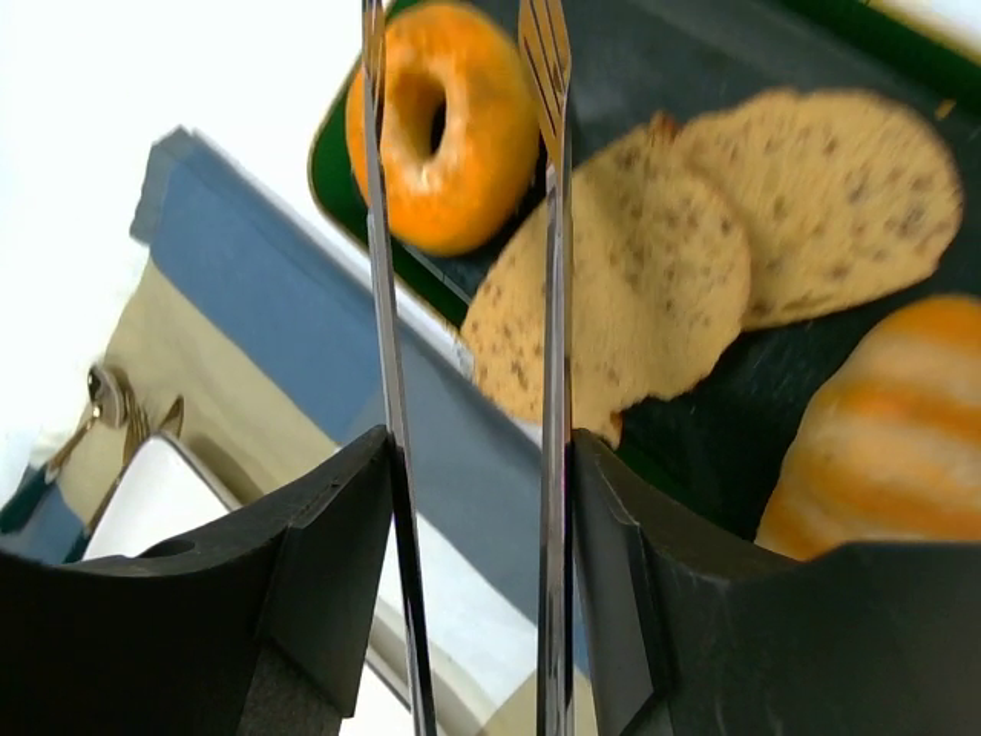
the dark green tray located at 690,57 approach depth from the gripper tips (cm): 15.5
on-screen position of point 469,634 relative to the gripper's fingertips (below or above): below
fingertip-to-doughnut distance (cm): 12.5
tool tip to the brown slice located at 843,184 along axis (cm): 8.6
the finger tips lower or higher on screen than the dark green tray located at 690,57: lower
